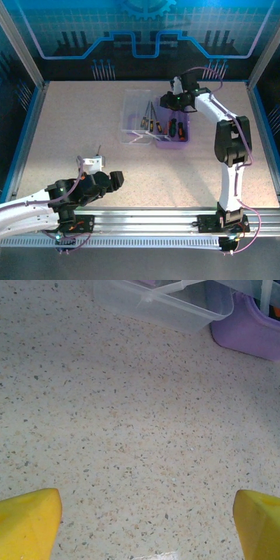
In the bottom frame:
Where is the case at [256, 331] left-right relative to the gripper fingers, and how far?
13.3 cm right

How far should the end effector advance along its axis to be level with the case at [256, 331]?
23.2 cm

